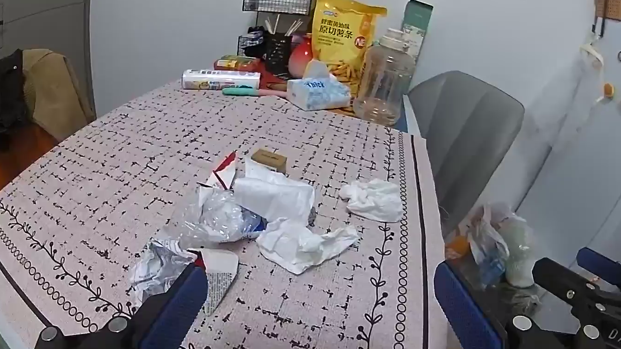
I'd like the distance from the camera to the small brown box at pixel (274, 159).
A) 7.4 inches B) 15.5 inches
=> B) 15.5 inches
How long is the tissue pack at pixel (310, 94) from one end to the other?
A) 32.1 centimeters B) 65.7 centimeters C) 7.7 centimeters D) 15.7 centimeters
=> D) 15.7 centimeters
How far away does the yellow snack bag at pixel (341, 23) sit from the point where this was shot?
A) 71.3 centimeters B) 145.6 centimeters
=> A) 71.3 centimeters
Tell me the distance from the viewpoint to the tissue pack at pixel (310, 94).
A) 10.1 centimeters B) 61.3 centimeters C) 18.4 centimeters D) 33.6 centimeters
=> B) 61.3 centimeters
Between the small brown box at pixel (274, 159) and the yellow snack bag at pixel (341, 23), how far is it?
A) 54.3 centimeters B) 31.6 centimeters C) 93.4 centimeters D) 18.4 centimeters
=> A) 54.3 centimeters
